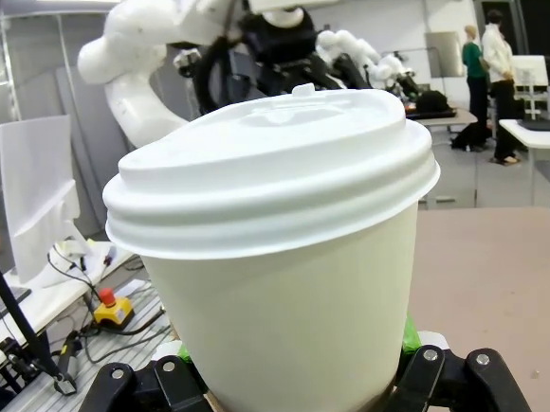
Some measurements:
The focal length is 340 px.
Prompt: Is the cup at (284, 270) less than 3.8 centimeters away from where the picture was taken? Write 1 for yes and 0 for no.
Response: 0

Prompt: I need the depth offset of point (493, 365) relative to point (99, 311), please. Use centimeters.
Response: about -69.3 centimeters

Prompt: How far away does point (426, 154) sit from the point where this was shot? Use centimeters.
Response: about 7.1 centimeters

